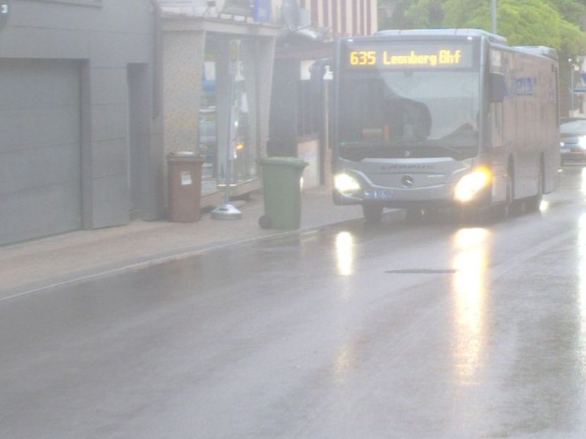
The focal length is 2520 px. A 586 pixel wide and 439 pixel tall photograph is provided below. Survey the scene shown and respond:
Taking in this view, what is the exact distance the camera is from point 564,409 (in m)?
13.6

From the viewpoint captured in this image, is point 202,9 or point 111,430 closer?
point 111,430

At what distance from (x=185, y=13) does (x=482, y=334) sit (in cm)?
2270

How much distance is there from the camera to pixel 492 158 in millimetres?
39014

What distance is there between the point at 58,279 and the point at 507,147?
50.7ft

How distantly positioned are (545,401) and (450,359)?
270 centimetres

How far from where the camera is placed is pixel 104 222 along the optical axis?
3446 centimetres

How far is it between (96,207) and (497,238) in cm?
551

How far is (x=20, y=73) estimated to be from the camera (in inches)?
1186

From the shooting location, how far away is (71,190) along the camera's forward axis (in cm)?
3269

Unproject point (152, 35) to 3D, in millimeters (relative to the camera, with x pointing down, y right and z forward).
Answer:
(-2668, -2048, 36980)

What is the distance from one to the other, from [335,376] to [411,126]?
24418mm

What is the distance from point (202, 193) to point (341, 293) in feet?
54.3

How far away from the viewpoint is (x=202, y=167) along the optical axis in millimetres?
38944

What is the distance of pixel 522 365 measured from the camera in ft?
51.6

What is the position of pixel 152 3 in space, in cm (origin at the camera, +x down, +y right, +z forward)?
(-314, -206, 3703)

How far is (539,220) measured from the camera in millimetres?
39218

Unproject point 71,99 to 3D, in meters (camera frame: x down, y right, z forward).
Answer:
(-1.53, -2.84, 32.60)

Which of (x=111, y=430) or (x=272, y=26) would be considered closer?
(x=111, y=430)

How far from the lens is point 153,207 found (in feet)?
125
